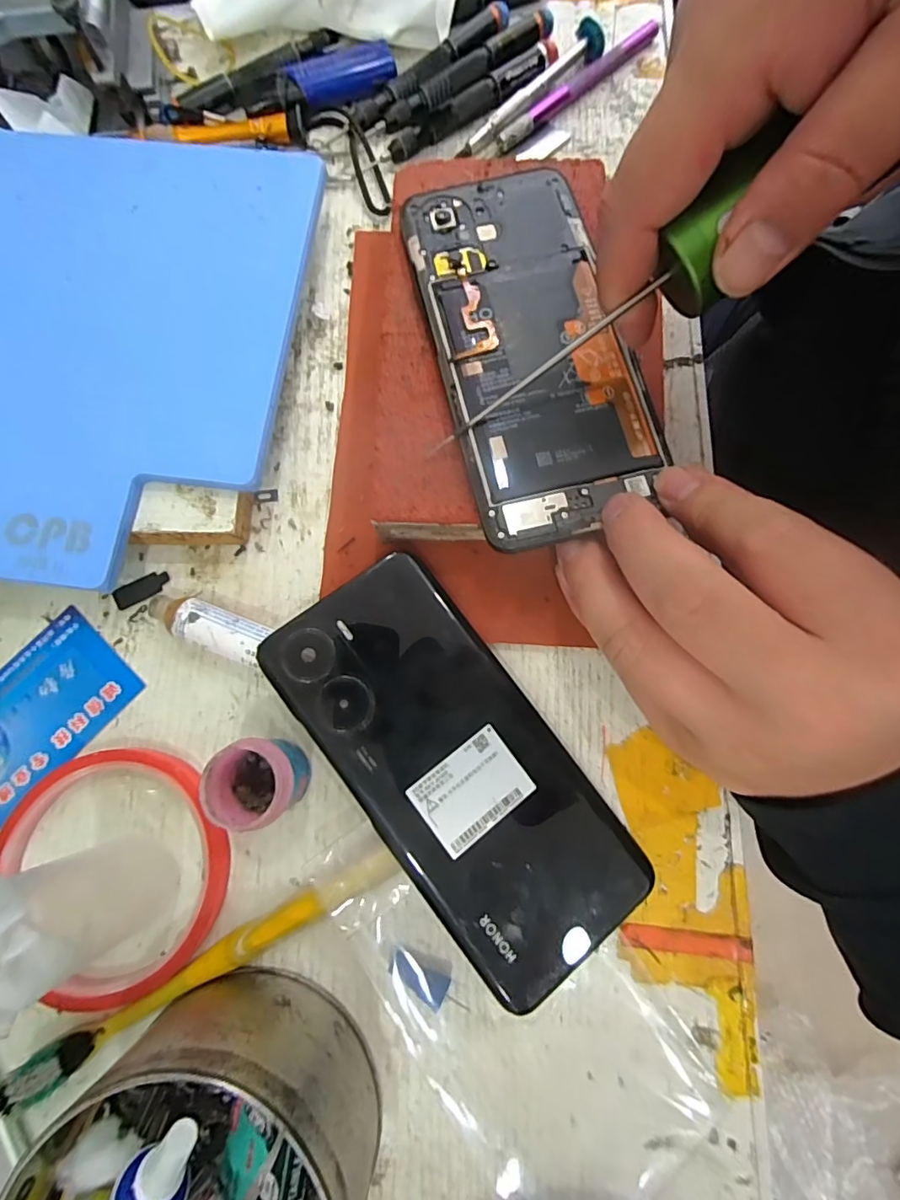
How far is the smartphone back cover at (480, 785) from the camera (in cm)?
19.6
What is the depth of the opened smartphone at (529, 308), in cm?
20.5
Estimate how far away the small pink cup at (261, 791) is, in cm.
19.4
